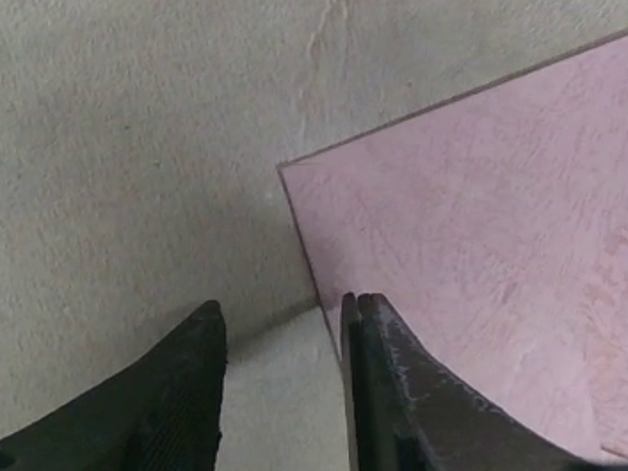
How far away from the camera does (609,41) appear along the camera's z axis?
0.166 meters

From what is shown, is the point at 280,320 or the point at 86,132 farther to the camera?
the point at 280,320

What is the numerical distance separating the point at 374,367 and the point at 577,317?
0.099 m

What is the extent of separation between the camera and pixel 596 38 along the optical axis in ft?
0.540

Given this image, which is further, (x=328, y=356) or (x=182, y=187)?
(x=328, y=356)

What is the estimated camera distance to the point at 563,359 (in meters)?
0.189

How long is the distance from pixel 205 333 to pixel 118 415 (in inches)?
1.26

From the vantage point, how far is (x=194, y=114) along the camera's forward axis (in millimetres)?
140

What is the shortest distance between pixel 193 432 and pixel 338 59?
77 mm

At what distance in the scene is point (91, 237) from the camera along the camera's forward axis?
0.460 feet

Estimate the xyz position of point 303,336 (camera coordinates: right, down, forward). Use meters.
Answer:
(-0.002, 0.021, 0.162)

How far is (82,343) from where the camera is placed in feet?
0.479

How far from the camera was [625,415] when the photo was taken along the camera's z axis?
7.99 inches

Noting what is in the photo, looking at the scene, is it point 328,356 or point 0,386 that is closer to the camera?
point 0,386

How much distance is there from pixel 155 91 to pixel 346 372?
0.072m

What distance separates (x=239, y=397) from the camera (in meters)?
0.161

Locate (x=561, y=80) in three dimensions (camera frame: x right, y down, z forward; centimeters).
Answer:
(5.4, -3.4, 16.4)

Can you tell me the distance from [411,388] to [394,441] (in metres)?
0.016

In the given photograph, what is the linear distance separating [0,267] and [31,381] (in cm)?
2.3

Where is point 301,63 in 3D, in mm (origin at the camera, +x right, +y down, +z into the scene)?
(-2, -33, 143)

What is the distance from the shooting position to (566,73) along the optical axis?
16.5 centimetres
